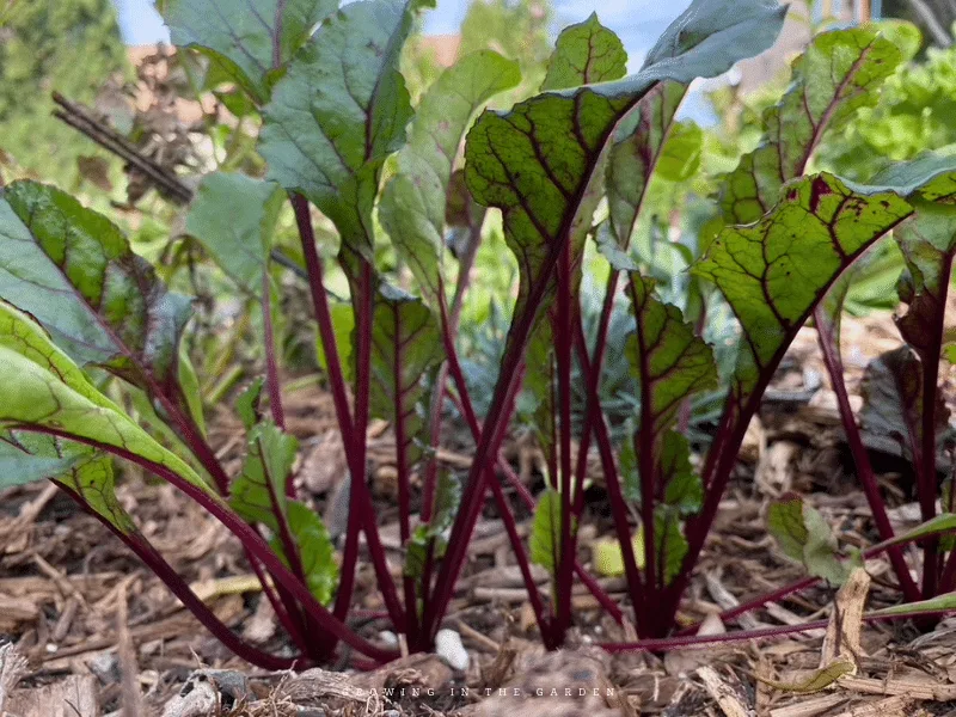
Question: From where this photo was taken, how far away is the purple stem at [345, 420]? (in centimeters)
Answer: 53.8 cm.

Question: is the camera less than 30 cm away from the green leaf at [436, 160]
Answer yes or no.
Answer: No.

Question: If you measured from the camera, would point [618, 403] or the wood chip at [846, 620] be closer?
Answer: The wood chip at [846, 620].

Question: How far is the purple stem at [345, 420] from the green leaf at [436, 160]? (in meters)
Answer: 0.131 m.

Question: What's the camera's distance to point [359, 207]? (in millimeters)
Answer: 495 mm.

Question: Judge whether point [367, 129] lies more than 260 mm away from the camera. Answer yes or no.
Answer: Yes.

